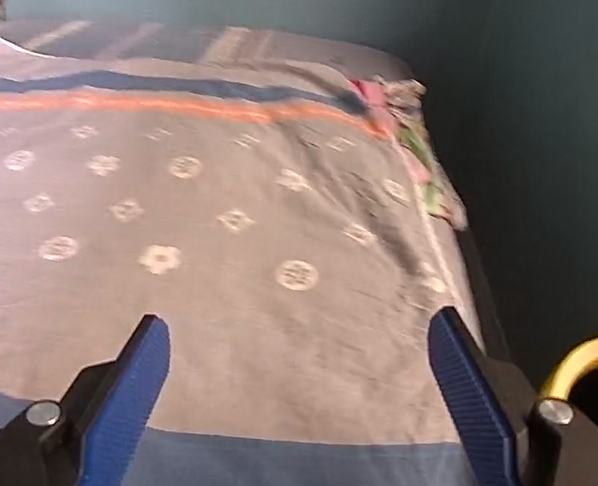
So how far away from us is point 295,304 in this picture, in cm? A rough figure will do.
roughly 50 centimeters

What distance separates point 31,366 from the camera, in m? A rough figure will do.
roughly 0.38 meters

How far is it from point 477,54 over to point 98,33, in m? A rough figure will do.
roughly 1.42 meters

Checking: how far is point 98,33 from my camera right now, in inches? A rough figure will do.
roughly 56 inches

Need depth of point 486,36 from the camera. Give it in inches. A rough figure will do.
roughly 61 inches

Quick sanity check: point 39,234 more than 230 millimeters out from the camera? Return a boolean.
true

